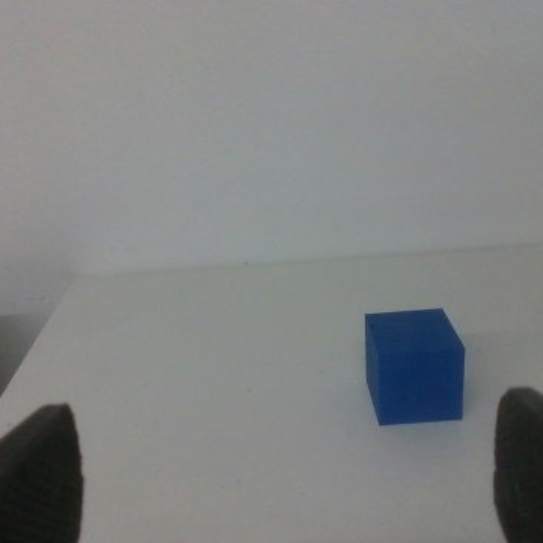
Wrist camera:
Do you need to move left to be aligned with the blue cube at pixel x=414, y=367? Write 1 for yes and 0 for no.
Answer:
0
